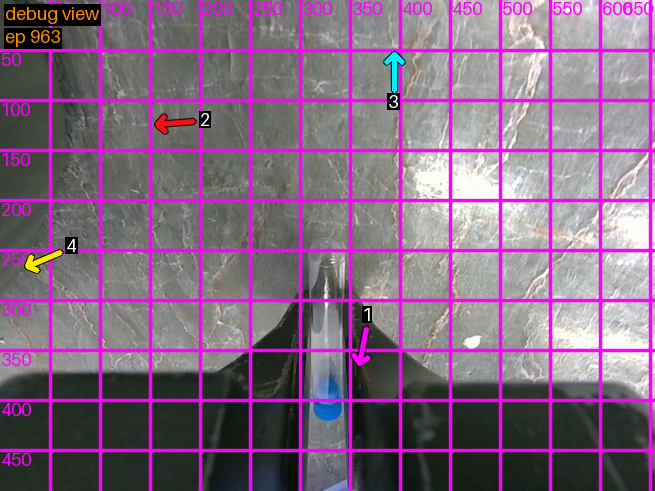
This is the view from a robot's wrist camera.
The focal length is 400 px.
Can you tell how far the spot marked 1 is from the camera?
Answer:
0.081 metres
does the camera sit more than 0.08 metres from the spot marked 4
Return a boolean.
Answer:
true
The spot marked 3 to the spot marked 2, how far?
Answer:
0.071 metres
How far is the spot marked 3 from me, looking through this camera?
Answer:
0.105 metres
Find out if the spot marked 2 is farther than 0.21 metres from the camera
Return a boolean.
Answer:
false
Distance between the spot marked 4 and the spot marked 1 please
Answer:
0.142 metres
